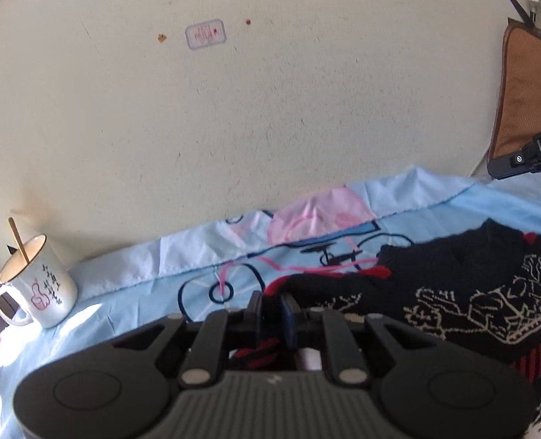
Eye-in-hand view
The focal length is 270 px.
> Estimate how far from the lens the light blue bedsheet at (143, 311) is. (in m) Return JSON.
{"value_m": 0.220}
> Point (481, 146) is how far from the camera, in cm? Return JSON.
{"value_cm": 29.4}
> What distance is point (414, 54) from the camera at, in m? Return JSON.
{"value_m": 0.219}
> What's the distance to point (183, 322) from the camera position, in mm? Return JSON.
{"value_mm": 87}
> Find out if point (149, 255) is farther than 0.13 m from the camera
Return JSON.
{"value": true}
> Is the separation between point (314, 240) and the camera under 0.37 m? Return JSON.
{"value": true}
